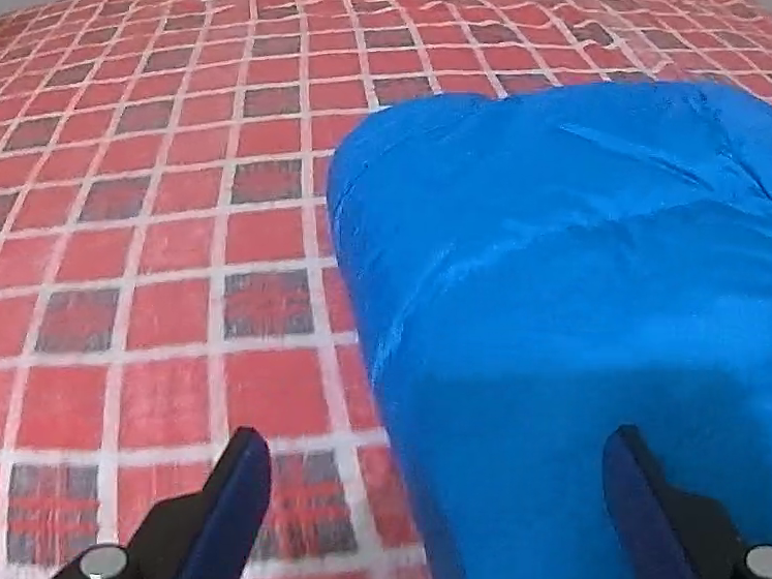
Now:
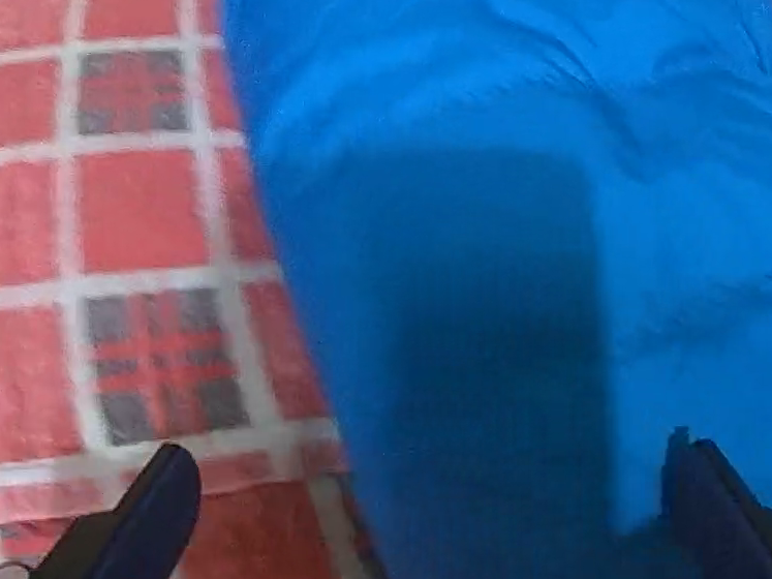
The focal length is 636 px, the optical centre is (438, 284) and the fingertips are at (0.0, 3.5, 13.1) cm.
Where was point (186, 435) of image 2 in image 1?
[305, 558]
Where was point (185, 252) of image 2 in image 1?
[311, 425]
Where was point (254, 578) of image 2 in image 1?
out of view
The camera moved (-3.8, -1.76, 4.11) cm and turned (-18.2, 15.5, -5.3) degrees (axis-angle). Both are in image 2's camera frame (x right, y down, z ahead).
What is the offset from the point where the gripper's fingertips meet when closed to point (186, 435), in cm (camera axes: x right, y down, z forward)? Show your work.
Match in image 1: (305, 558)
Lens distortion: too large to triangulate
Depth by eye: about 15.6 cm
Right of the camera: about -6.7 cm
Down from the camera: about 4.0 cm
Offset = (right, down, depth) - fingertips = (-6.7, 4.0, 15.6) - (0.0, 3.5, 13.1) = (-6.7, 0.5, 2.5) cm
Between the fingers? no
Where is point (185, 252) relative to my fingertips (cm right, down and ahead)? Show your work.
Match in image 1: (311, 425)
Lens distortion: too large to triangulate
Depth by eye: about 18.0 cm
Right of the camera: about -7.6 cm
Down from the camera: about -0.9 cm
Offset = (right, down, depth) - fingertips = (-7.6, -0.9, 18.0) - (0.0, 3.5, 13.1) = (-7.6, -4.4, 4.9) cm
Between the fingers? no
